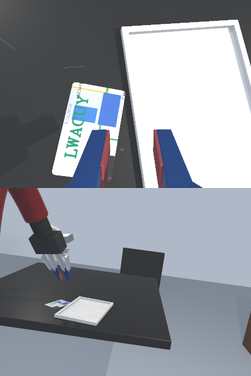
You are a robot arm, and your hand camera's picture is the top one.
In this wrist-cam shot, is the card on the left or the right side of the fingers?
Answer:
left
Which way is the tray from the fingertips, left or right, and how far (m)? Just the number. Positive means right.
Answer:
0.076
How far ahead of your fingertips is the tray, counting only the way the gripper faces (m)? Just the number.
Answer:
0.107
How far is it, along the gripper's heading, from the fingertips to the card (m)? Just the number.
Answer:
0.087
